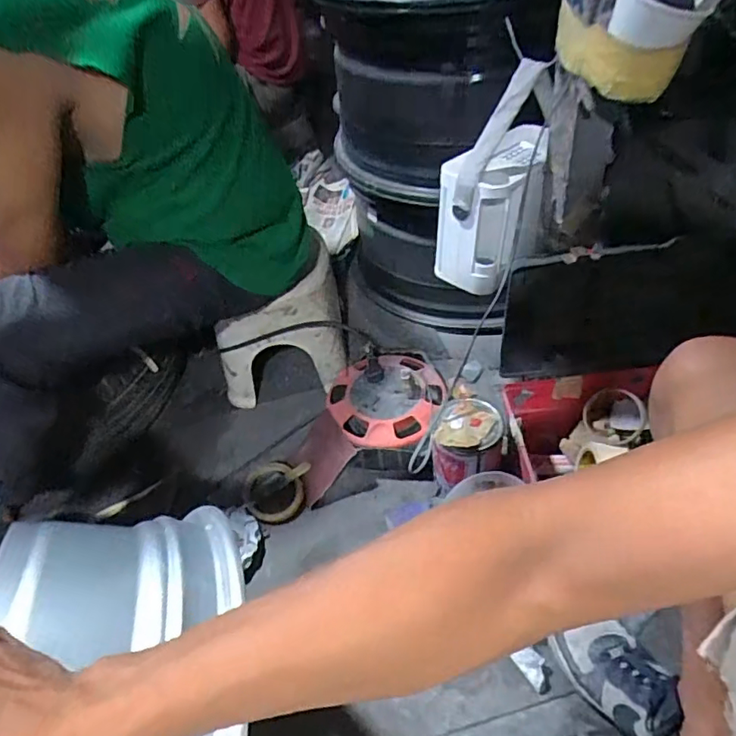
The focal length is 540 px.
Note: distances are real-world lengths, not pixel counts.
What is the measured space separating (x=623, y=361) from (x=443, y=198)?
368mm

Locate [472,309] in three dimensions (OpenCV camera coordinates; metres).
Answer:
(0.208, -0.117, 1.086)

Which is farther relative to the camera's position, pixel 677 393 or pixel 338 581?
pixel 677 393

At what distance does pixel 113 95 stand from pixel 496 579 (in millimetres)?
612

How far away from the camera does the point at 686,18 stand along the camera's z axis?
0.471 m

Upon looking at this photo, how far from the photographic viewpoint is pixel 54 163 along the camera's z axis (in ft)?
2.054

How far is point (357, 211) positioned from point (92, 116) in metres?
0.622

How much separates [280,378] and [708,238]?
0.715m

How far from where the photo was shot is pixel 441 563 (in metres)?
0.275

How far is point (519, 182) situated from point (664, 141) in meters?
0.789

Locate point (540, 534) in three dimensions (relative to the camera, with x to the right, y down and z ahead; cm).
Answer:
(8.5, 8.2, 26.8)

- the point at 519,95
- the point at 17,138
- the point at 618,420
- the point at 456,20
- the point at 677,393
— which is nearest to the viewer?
the point at 677,393

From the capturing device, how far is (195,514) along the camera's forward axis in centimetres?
55.7

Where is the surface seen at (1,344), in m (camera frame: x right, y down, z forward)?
(-0.405, -0.026, 0.602)

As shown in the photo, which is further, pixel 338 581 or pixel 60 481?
pixel 60 481

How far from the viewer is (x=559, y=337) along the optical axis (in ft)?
2.530

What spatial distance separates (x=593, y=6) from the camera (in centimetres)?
52.0

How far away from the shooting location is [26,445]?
68.4 centimetres

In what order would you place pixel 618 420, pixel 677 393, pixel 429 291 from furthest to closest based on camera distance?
pixel 429 291
pixel 618 420
pixel 677 393

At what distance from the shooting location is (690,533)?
22.3 centimetres

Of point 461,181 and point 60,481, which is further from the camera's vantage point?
point 60,481

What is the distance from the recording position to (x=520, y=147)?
679mm

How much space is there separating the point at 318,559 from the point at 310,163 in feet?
3.145
